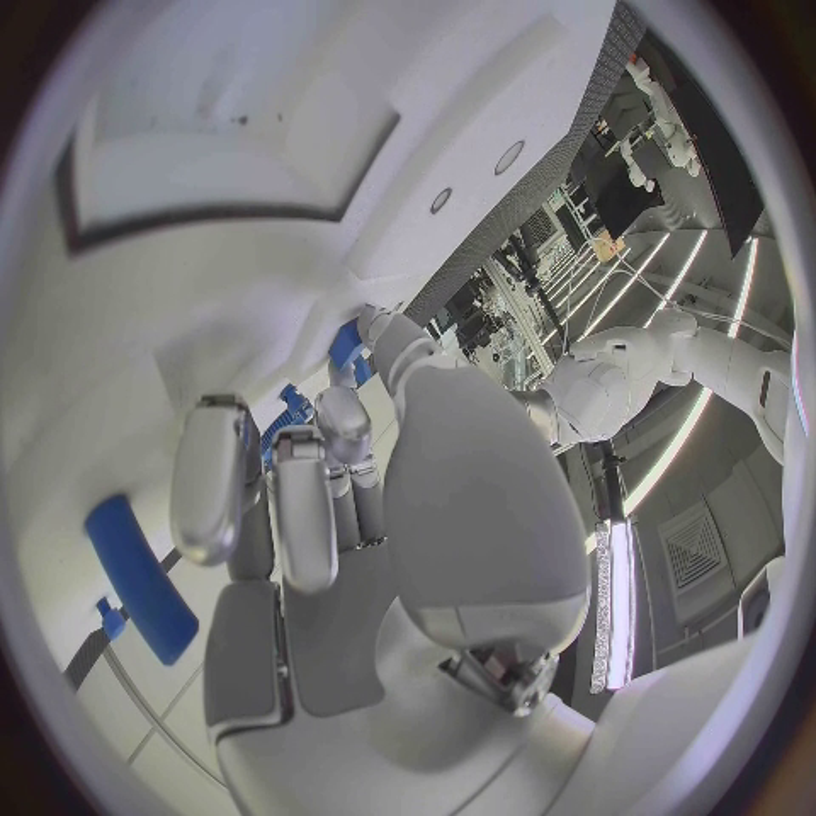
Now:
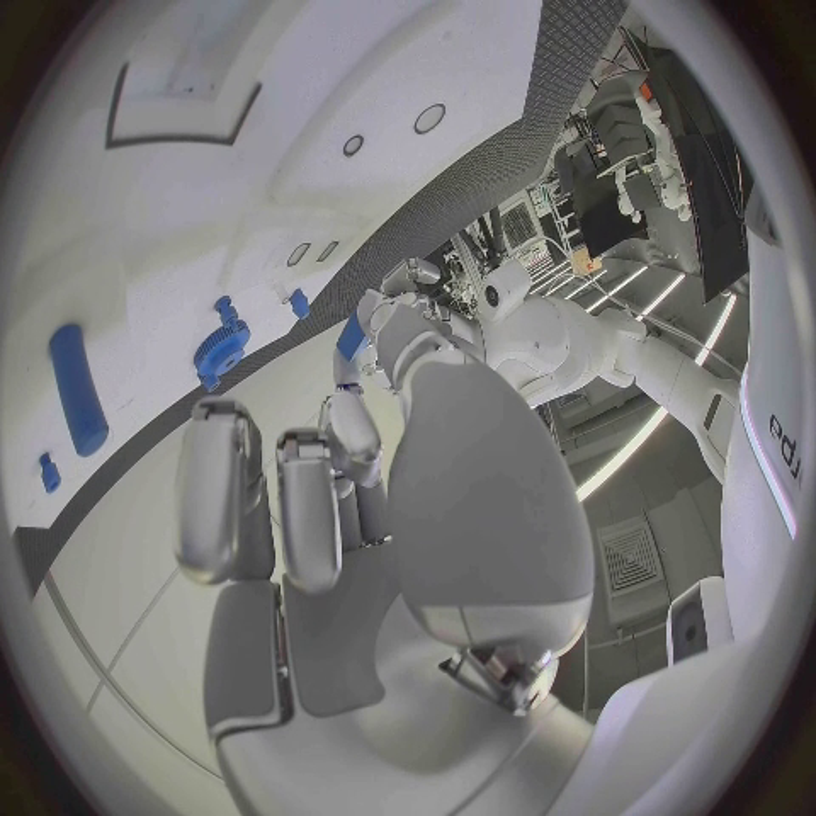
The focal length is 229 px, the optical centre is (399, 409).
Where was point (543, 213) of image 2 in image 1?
[557, 206]
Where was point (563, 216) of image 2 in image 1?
[578, 204]
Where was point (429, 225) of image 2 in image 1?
[473, 256]
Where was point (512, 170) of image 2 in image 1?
[547, 182]
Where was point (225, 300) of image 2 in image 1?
[290, 388]
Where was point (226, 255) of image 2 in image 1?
[295, 345]
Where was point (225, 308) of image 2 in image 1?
[291, 397]
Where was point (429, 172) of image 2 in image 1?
[489, 209]
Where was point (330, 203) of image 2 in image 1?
[406, 264]
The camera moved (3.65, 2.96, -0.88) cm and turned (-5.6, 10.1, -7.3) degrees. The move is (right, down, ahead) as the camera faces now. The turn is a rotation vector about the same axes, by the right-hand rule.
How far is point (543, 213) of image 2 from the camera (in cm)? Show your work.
Match in image 1: (557, 206)
Lens distortion: too large to triangulate
Depth ~ 248.5 cm
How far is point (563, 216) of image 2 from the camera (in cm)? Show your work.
Match in image 1: (578, 204)
Lens distortion: too large to triangulate
Depth ~ 241.4 cm
